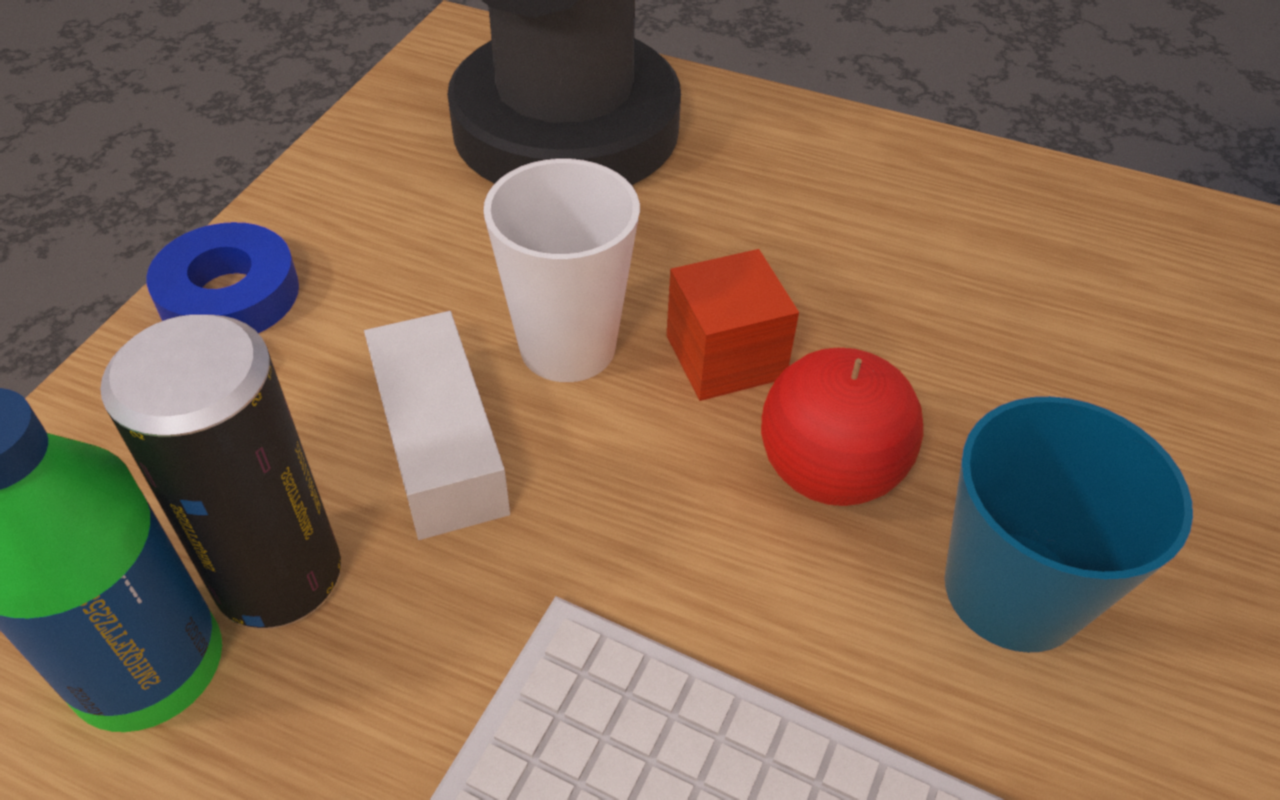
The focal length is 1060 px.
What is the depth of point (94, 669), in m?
0.364
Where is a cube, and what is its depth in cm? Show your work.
Position in the image: (730, 323)
Opposite edges: (716, 258), (748, 388)
Apparent size = sqrt((748 - 716)^2 + (388 - 258)^2) = 134 px
Actual size: about 6.5 cm
Depth = focal length * actual size / apparent size = 1060 * 6.5 / 134 = 51.4 cm
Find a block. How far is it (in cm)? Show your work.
Position in the image: (437, 425)
Opposite edges: (391, 435), (483, 411)
Apparent size = sqrt((483 - 391)^2 + (435 - 411)^2) = 95 px
Actual size: about 4.1 cm
Depth = focal length * actual size / apparent size = 1060 * 4.1 / 95 = 45.7 cm
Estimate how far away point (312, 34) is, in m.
1.852
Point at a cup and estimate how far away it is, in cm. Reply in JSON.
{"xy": [563, 288], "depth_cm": 46.3}
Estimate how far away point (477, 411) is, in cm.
46.4
